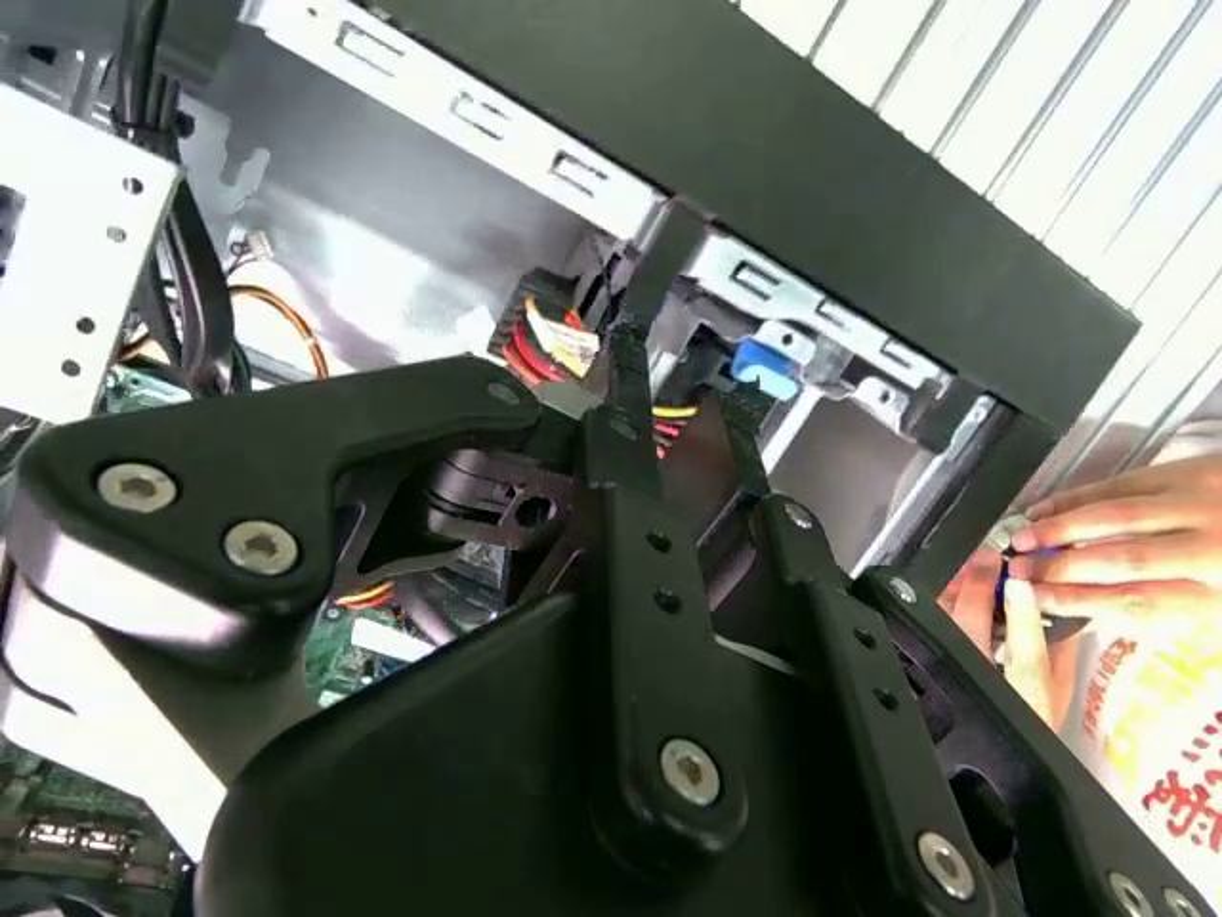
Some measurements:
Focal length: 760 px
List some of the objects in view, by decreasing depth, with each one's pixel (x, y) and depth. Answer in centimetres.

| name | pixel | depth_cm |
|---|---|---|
| green circuit board | [335, 667] | 36.8 |
| silver metal bracket | [726, 268] | 16.9 |
| black cable bundle | [146, 102] | 15.6 |
| silver metal bracket | [92, 213] | 14.3 |
| silver metal bracket | [363, 50] | 13.5 |

